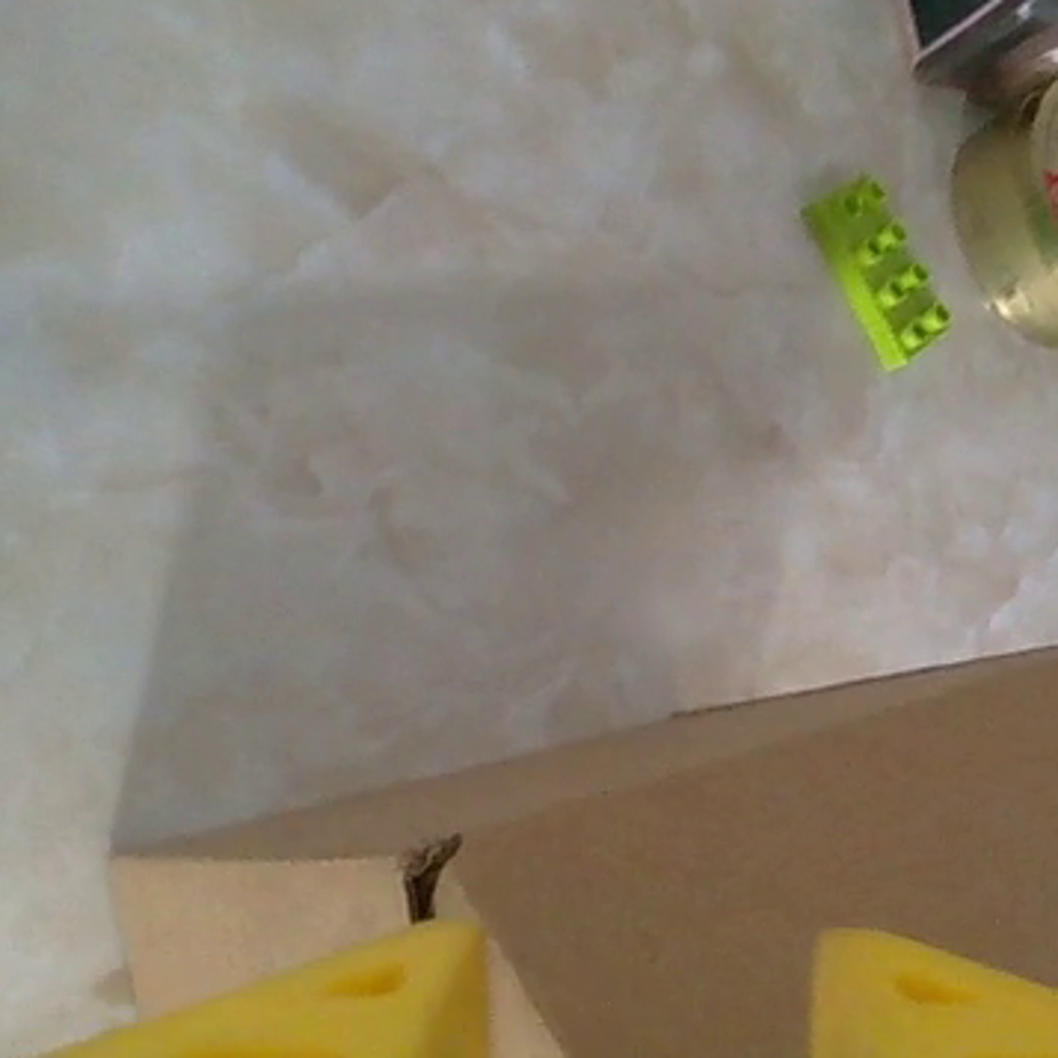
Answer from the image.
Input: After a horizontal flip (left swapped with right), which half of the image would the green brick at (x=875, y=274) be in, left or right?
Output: Left.
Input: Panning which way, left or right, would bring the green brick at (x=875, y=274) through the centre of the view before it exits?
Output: Right.
